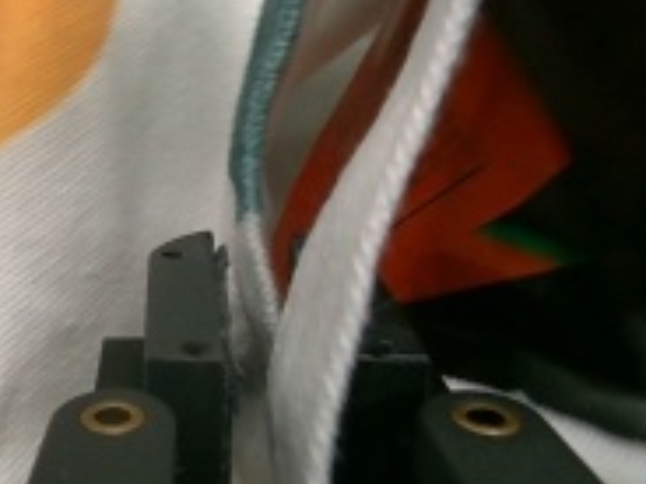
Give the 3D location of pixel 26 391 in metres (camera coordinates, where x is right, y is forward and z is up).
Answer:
(-0.043, 0.104, -0.022)

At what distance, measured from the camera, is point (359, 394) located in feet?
0.269

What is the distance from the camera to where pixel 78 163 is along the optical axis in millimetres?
125

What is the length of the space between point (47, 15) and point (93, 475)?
8.8 cm

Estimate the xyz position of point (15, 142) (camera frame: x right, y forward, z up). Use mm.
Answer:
(-50, 119, 17)

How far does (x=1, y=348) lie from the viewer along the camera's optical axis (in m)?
0.102

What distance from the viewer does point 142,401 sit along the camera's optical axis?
72 millimetres

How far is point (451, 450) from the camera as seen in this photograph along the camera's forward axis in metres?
0.069

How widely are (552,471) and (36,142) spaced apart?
0.304ft

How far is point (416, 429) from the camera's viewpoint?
7.6 cm

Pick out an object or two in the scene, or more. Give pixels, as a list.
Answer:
- teal-stitched hem (258, 135)
- white strap (387, 170)

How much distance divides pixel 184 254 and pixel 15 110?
0.043 m

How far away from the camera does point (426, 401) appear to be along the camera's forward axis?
8.0cm

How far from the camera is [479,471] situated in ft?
0.217
